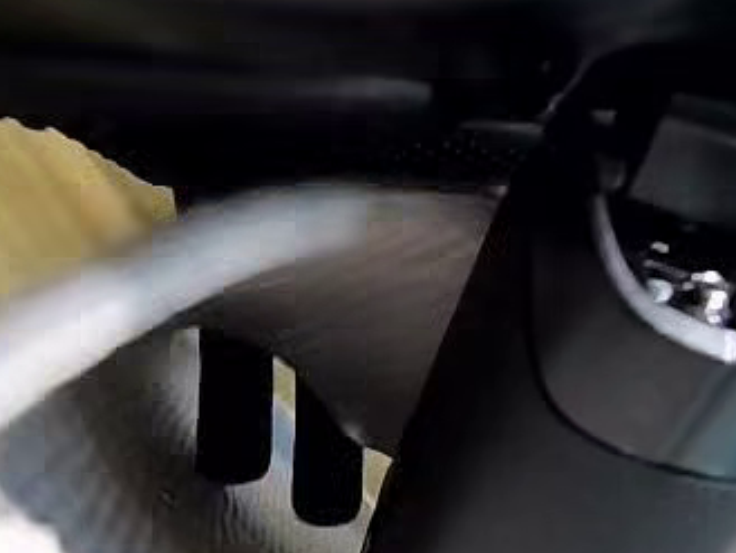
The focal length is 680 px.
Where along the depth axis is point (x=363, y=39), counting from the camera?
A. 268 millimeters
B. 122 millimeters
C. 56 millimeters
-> C. 56 millimeters
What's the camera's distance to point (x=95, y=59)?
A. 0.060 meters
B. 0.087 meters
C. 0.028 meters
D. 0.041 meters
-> A. 0.060 meters
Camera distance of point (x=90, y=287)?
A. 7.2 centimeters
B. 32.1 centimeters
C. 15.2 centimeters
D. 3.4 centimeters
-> A. 7.2 centimeters
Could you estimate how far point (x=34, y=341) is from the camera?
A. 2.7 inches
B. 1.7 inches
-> A. 2.7 inches
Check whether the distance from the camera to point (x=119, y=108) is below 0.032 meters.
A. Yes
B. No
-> B. No
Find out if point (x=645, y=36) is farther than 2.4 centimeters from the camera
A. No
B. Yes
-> B. Yes
